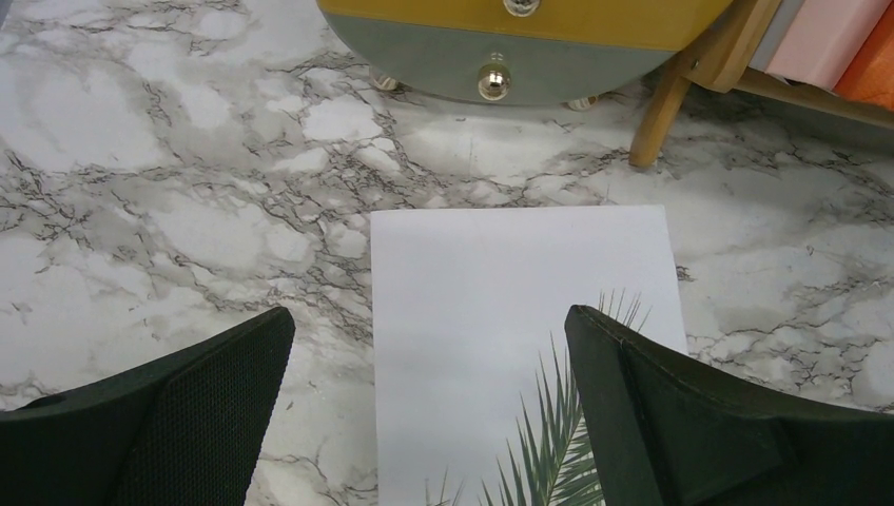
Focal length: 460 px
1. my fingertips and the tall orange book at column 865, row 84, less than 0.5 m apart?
yes
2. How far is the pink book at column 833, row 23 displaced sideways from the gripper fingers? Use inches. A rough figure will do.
7 in right or so.
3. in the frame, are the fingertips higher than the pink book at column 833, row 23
No.
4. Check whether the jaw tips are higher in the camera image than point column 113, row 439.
Yes.
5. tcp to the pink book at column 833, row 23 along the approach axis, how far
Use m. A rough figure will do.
0.14 m forward.
